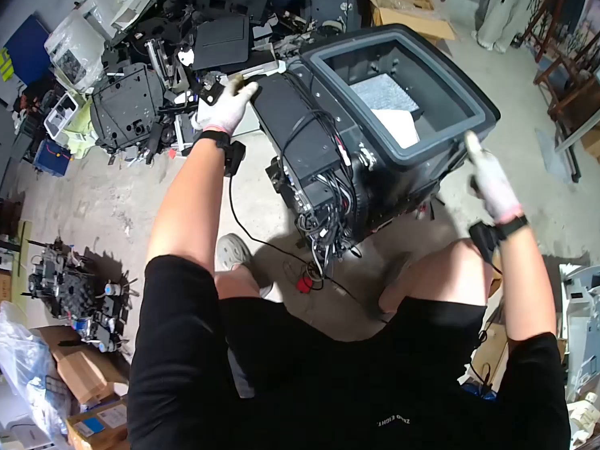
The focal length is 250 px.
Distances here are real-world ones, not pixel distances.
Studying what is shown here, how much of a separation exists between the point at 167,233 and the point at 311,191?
10.09 inches

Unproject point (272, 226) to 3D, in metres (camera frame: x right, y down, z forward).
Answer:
(-0.111, 0.004, 0.994)

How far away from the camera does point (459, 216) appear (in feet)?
2.95

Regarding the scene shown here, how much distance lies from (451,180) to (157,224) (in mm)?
1074

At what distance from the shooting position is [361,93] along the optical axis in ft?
2.06

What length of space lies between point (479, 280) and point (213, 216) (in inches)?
20.10

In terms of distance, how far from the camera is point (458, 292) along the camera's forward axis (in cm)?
40.6

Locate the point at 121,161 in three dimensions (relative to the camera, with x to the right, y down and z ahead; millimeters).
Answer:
(-1177, -429, 1274)

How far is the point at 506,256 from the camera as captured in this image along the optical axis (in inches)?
10.99

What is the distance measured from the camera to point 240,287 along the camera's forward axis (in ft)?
1.64

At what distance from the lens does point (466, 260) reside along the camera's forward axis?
0.42 meters

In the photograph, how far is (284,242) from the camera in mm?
974

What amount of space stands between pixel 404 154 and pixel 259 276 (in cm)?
76.2

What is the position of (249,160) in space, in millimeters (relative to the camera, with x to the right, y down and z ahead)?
(-229, -294, 1083)

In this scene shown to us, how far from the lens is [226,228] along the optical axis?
3.429 feet

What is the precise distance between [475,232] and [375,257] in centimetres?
62.8

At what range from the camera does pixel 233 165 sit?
449 mm
